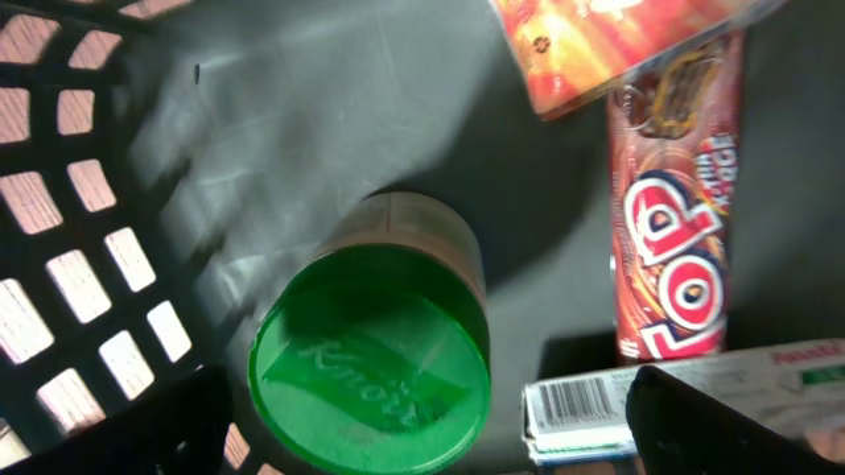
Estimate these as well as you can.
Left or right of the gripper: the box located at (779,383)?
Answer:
right
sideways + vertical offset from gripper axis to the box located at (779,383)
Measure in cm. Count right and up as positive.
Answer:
13.4, -4.8
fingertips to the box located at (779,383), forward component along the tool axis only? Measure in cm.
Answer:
4.9
